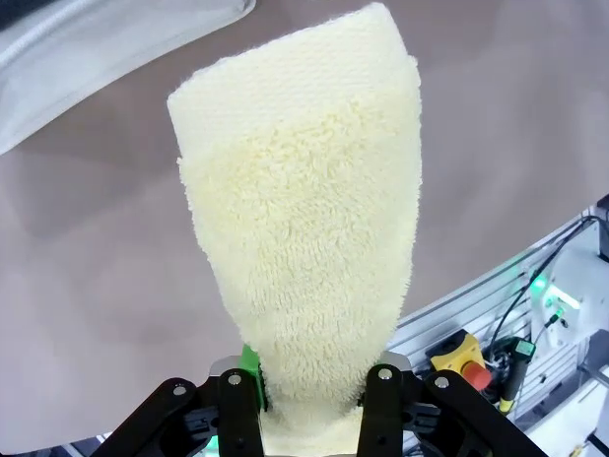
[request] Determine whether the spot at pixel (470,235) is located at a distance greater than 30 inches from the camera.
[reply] No.
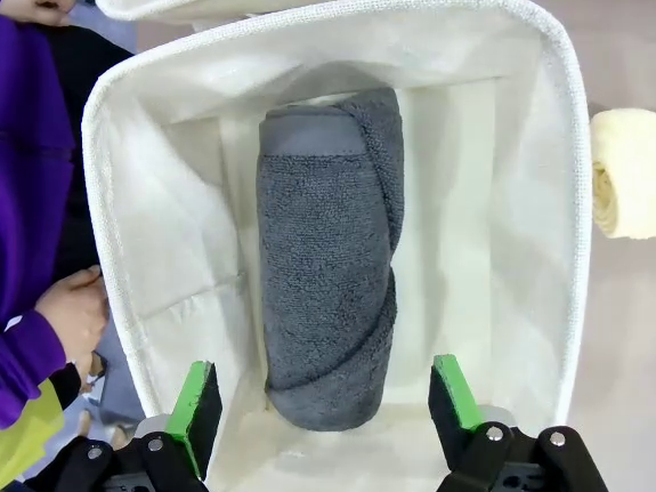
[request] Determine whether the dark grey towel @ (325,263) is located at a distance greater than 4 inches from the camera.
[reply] Yes.
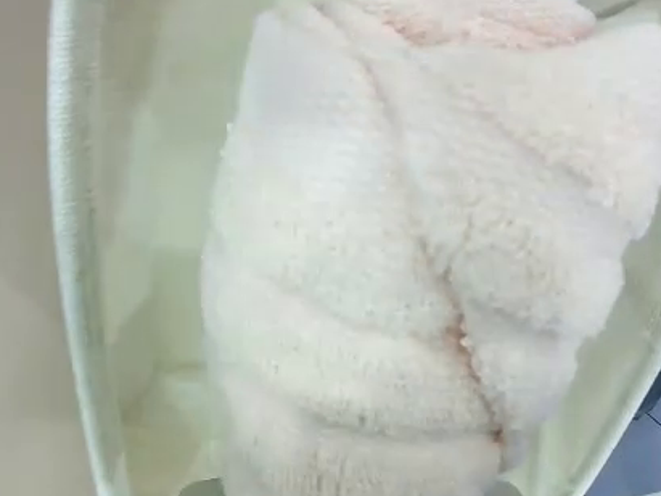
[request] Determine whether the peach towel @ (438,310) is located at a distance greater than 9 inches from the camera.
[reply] No.
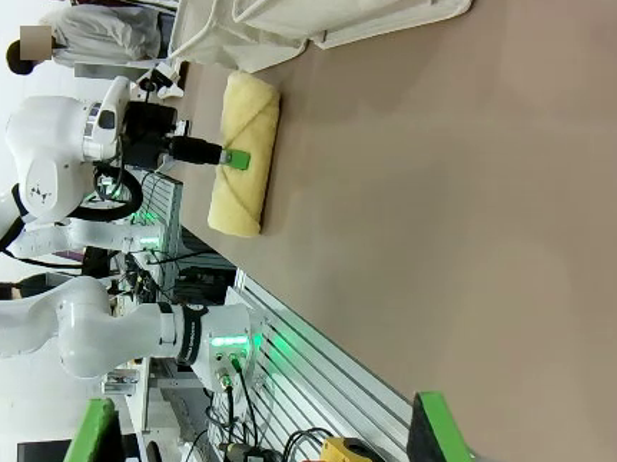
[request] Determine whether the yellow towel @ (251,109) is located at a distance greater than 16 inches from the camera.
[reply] Yes.
